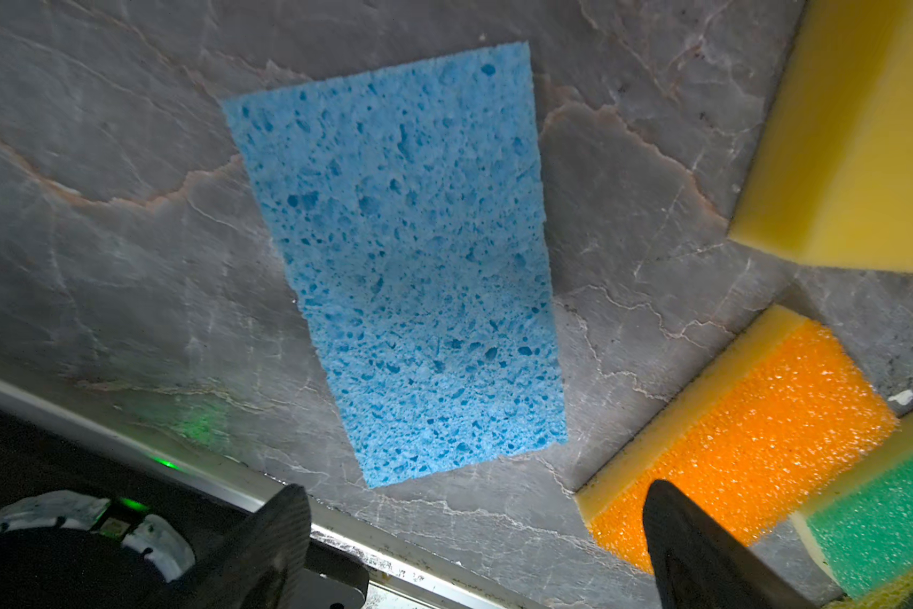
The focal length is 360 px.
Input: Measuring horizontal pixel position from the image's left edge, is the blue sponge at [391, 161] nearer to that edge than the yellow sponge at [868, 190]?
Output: yes
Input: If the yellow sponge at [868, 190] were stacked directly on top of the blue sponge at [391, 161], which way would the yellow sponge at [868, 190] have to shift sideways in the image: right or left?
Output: left
